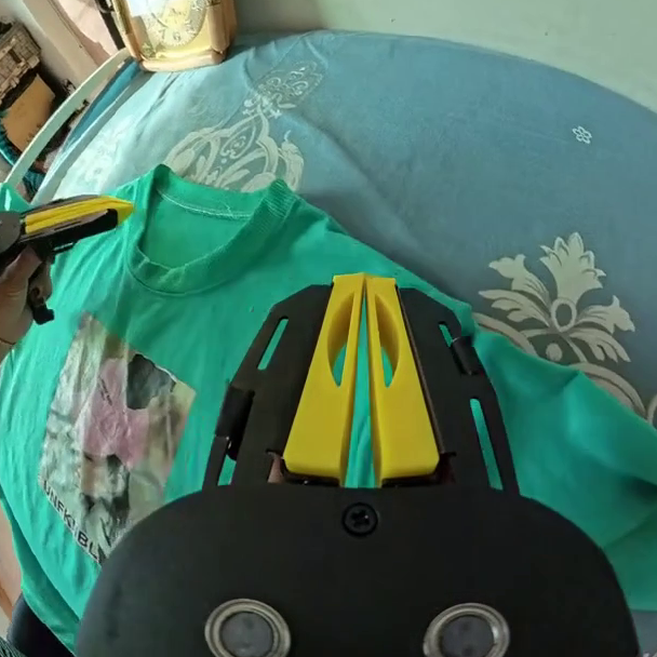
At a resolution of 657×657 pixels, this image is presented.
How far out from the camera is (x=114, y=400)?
25.8cm

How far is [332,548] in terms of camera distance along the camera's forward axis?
4.6 centimetres

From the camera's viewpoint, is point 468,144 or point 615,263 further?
point 468,144

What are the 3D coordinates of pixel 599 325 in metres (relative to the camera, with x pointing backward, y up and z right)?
(-0.165, -0.005, 0.194)

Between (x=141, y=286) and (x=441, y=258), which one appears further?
(x=141, y=286)

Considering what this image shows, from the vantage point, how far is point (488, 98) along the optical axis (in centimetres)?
22.9

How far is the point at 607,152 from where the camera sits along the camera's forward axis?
180 millimetres

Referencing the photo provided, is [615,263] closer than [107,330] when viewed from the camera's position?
Yes

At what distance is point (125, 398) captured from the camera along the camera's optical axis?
25.4 cm

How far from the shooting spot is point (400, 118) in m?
0.25

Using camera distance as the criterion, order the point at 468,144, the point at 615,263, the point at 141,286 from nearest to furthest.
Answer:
the point at 615,263, the point at 468,144, the point at 141,286

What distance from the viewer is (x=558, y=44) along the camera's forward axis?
192 mm

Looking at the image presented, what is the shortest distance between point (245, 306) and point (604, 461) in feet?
0.96

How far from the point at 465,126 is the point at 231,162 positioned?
25.2 centimetres

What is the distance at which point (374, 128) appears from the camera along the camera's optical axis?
25.5 cm

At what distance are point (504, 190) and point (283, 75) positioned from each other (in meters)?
0.34

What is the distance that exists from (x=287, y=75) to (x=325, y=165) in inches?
8.21

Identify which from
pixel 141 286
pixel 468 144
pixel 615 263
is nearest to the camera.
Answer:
pixel 615 263

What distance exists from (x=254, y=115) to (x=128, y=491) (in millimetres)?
434

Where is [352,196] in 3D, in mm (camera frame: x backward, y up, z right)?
(-241, 112, 20)

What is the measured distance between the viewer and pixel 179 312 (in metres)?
0.26

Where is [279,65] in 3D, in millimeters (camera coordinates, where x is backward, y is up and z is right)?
(-333, 378, -82)
